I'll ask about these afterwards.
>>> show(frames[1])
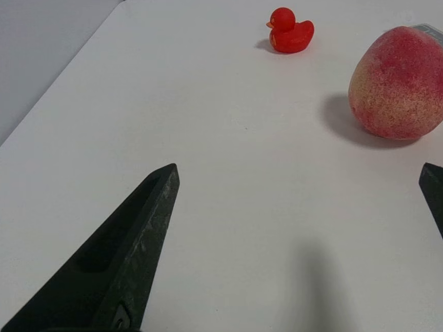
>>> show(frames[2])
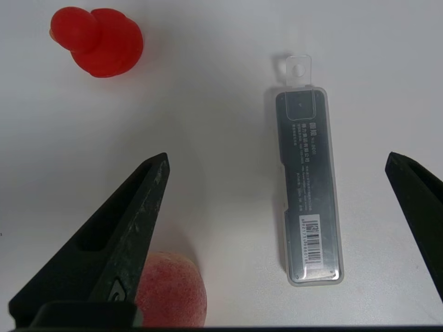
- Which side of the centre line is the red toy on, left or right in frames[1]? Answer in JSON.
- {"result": "right"}
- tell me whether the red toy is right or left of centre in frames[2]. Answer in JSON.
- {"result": "left"}
